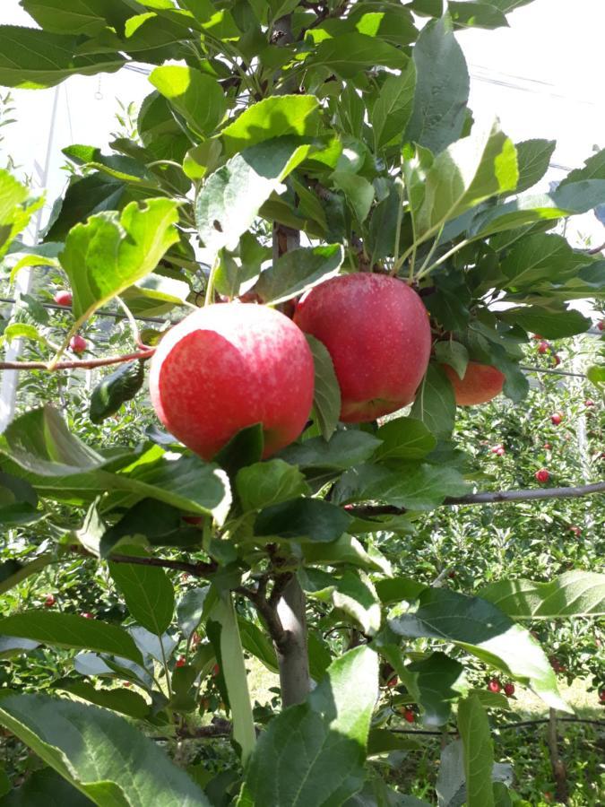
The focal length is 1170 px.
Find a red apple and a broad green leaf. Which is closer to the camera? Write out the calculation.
Red apple: pixel (233, 377), depth ≈ 52.9 cm
Broad green leaf: pixel (482, 638), depth ≈ 58.5 cm
Comparison: 52.9 < 58.5
Answer: red apple
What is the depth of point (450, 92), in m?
0.651
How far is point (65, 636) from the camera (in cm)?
68.8
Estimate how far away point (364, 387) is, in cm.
61.4
